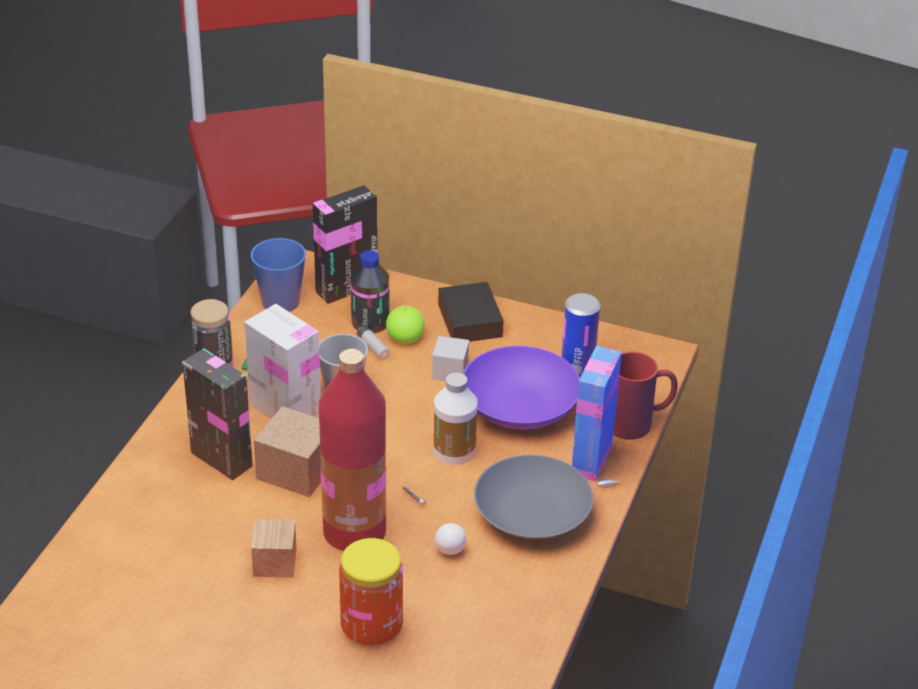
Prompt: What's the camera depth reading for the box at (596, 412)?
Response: 8.1 ft

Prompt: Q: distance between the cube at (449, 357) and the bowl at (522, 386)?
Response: 0.4 ft

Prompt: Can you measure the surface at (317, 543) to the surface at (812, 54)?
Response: 10.6 ft

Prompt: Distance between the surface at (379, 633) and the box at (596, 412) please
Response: 1.5 ft

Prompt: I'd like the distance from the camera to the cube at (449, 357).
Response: 8.8 ft

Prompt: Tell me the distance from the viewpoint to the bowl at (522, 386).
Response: 8.9 ft

